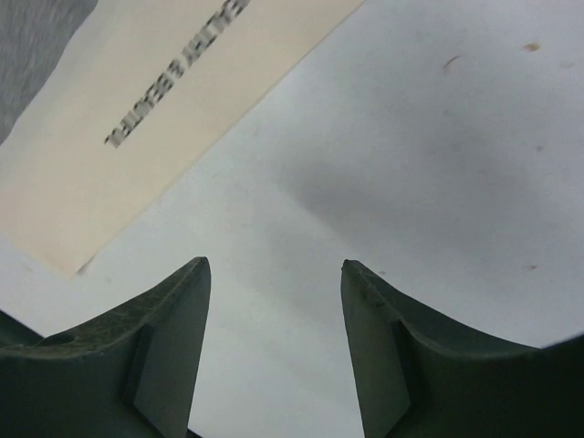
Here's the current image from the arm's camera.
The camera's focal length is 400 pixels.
Question: Tell me the distance from the viewpoint to the spot at pixel (x=191, y=152). I need it in centimetres. Reply in plain English.
Answer: Looks like 19.3cm.

Question: depth of the spot at pixel (x=433, y=23)
I need it in centimetres. Reply in plain English.
Answer: I'd estimate 15.1cm.

Question: Find the depth of the spot at pixel (x=173, y=322). I need it in centimetres. Reply in plain English.
Answer: 9.7cm.

Question: The spot at pixel (x=387, y=395) — depth? I need it in centimetres. Reply in plain English.
Answer: It's about 8.7cm away.

Question: Camera-to-spot at pixel (x=467, y=269) range? I need it in centimetres. Reply in plain English.
Answer: 20.6cm from the camera.

Question: Identify whichever of the spot at pixel (x=16, y=253) and the spot at pixel (x=162, y=109) lies farther from the camera. Reply in plain English.
Answer: Probably the spot at pixel (x=16, y=253).

Question: Distance of the spot at pixel (x=387, y=395) relative to the spot at pixel (x=162, y=109)? I need it in centimetres. Reply in plain English.
Answer: I get 15.5cm.

